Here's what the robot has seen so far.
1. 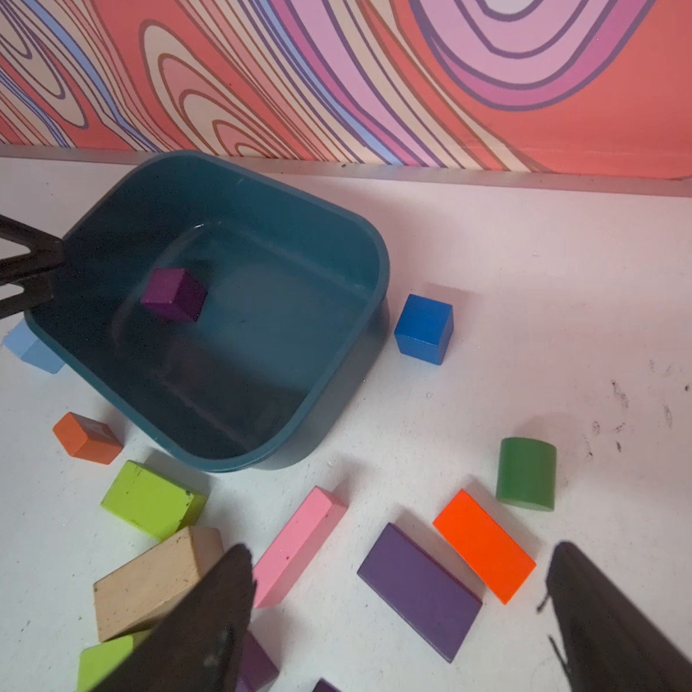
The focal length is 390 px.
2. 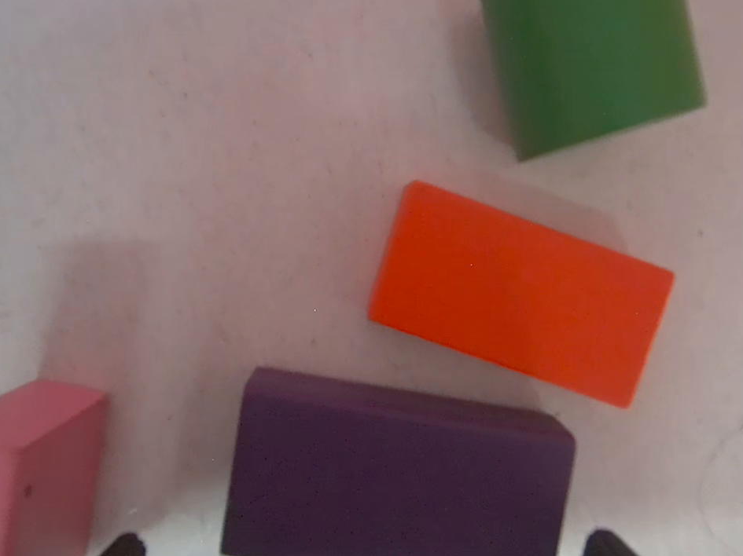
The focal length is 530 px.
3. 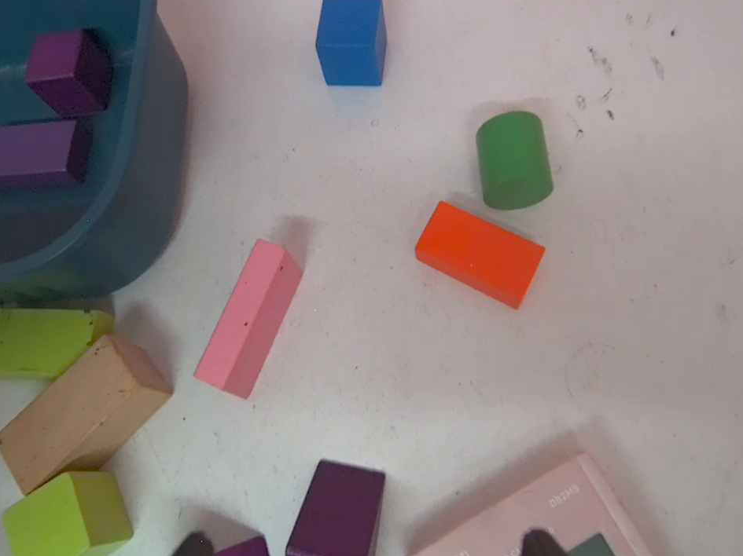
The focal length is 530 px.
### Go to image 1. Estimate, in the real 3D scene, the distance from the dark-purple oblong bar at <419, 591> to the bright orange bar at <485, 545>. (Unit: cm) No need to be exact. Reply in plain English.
About 4 cm.

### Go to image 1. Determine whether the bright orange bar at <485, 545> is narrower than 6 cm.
yes

